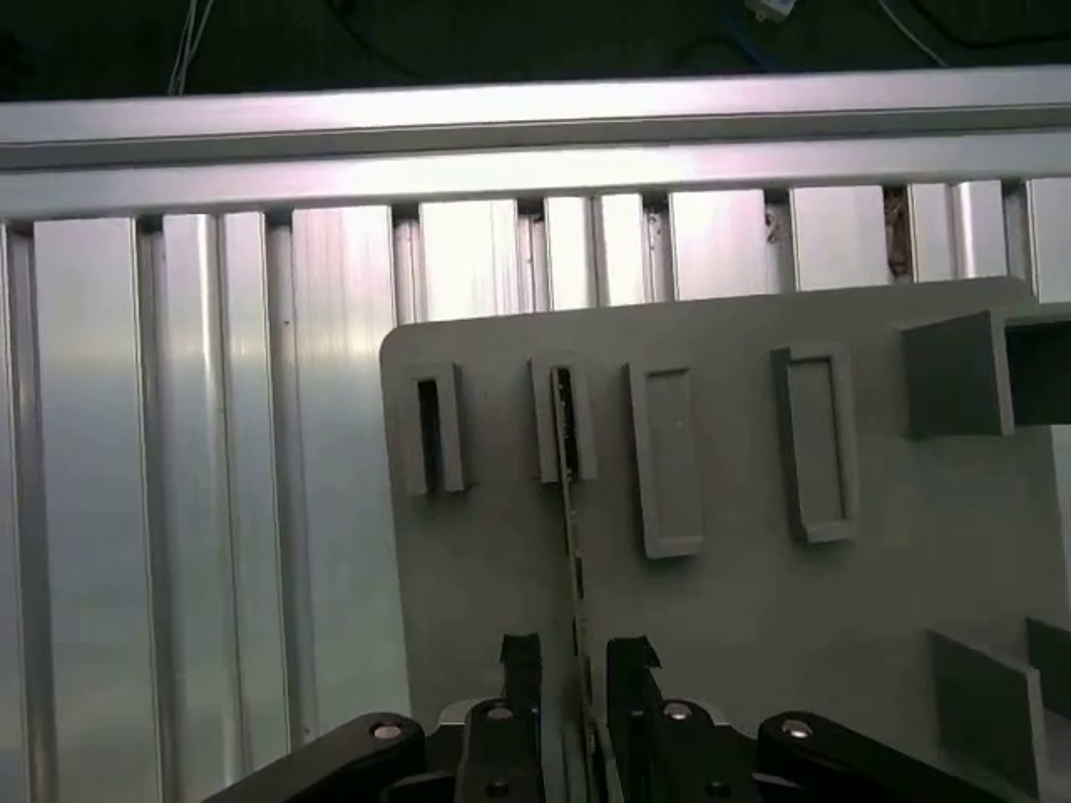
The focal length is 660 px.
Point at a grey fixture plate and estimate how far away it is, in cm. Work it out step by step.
Location: (767, 619)
Edges: (401, 566), (1056, 514)
Size in pixels = sqrt((1056 - 401)^2 + (566 - 514)^2) = 657 px
Real size: about 20.6 cm
Depth = focal length * real size / size in pixels = 660 * 20.6 / 657 = 20.7 cm
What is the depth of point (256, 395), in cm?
20.7
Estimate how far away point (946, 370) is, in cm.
18.6
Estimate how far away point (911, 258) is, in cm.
21.5
